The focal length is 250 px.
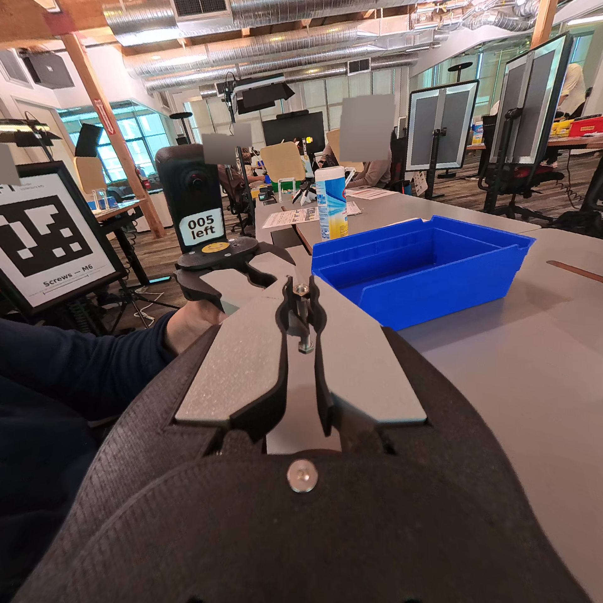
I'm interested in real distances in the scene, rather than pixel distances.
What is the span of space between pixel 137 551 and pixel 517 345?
433 millimetres

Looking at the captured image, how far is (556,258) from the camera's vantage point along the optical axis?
0.513 m

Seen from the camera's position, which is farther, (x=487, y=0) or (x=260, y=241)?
(x=487, y=0)

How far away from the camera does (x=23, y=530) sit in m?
0.203

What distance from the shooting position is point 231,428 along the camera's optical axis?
0.063m

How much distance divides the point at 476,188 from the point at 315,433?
545.1 cm

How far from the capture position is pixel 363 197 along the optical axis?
135.4 cm

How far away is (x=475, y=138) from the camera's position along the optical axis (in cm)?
280.6

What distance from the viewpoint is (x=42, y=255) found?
60.3 cm

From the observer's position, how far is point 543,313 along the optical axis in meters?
0.383

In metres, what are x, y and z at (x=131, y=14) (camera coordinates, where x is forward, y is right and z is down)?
(3.028, -2.031, -3.433)

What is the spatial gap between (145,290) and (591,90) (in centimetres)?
810.1

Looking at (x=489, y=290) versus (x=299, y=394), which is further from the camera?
(x=489, y=290)

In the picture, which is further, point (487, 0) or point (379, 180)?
point (487, 0)

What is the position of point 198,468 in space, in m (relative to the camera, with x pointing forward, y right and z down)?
(0.051, -0.021, 0.033)

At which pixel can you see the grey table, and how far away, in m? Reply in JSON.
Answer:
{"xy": [489, 375], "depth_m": 0.307}

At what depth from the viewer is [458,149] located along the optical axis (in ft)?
3.730

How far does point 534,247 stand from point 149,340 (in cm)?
77.9
